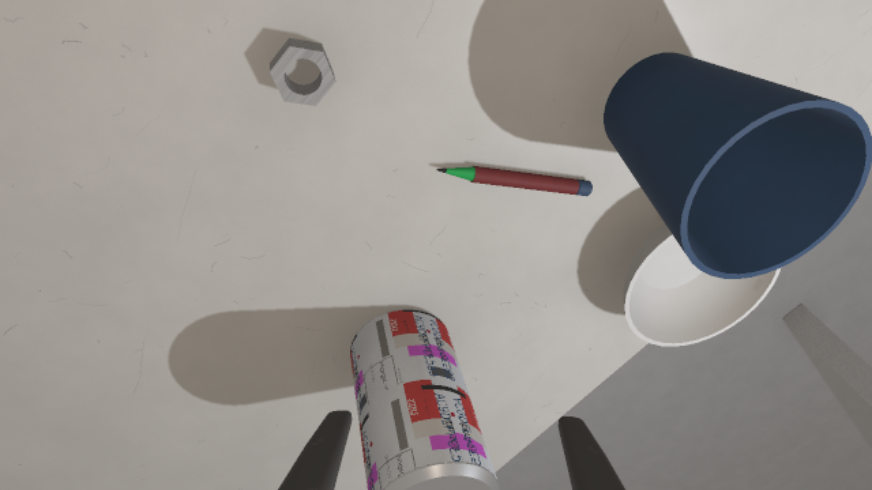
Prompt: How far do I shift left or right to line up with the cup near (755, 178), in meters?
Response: 0.150 meters to the right

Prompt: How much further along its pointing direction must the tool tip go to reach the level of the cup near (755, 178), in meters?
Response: around 0.203 meters

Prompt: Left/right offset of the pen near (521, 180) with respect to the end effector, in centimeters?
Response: 3.5 centimeters to the right

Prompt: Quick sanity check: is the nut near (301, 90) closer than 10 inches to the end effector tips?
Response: yep

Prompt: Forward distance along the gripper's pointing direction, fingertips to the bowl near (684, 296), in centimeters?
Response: around 28.5 centimeters

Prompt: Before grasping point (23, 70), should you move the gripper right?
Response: nope

